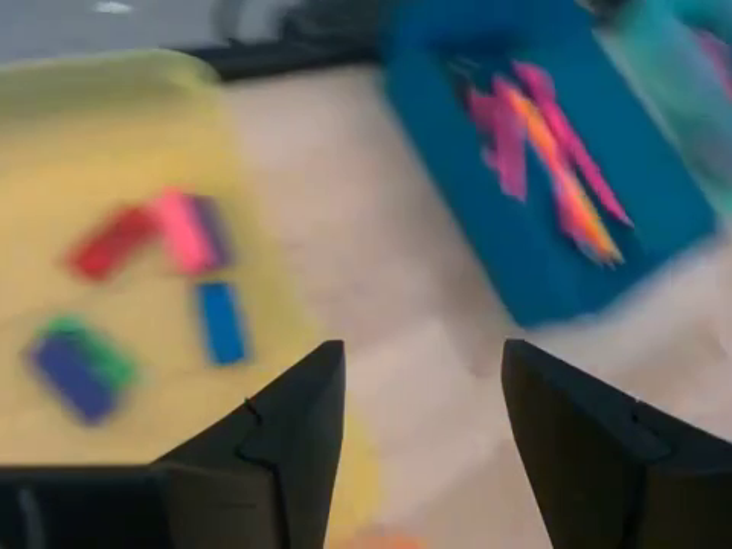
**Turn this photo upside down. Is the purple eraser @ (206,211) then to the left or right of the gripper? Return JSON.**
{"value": "right"}

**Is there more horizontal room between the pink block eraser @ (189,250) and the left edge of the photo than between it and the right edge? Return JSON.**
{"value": "no"}

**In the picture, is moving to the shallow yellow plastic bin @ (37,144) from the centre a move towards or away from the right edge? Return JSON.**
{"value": "away from"}

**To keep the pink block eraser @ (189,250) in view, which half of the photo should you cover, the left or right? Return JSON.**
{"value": "right"}

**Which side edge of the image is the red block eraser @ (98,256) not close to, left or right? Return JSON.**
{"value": "right"}

